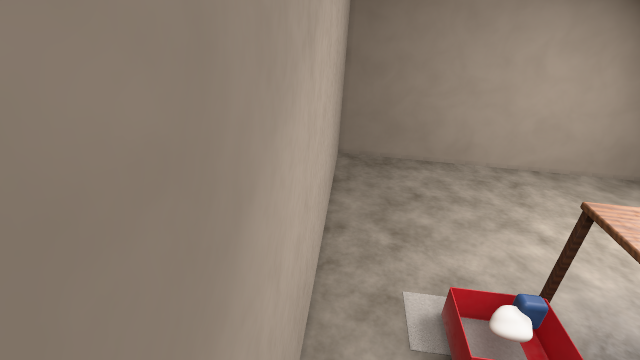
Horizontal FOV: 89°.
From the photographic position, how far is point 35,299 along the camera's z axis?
17.3 centimetres

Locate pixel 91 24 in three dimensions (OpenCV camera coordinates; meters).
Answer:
(-0.133, -0.090, 0.191)

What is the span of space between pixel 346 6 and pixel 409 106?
147.4cm

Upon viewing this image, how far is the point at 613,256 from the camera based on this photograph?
2.663 meters

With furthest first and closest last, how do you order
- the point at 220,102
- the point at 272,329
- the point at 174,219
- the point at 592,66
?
the point at 592,66
the point at 272,329
the point at 220,102
the point at 174,219

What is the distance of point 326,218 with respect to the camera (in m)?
2.930

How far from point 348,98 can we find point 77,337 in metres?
3.877

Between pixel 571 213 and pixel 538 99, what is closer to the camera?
pixel 571 213

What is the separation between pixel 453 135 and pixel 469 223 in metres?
1.375

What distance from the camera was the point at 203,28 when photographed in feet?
1.068

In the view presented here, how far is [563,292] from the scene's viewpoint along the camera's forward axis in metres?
2.288

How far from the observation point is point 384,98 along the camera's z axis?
151.57 inches

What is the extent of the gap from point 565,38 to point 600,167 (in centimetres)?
164.6

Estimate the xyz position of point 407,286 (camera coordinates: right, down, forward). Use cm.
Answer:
(60.2, 73.3, 226.4)

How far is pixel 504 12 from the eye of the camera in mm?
3310

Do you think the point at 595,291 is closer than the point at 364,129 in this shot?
Yes

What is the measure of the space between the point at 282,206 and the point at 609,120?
4425mm

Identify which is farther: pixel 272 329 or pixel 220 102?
pixel 272 329

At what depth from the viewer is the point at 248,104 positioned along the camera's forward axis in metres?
0.487

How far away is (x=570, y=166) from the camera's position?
3.960 meters

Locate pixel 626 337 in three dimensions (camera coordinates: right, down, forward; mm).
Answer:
(1854, 953, 1990)

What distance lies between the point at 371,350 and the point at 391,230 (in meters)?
1.164

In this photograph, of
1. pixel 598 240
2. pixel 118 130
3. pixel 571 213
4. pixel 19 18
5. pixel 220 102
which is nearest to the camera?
pixel 19 18
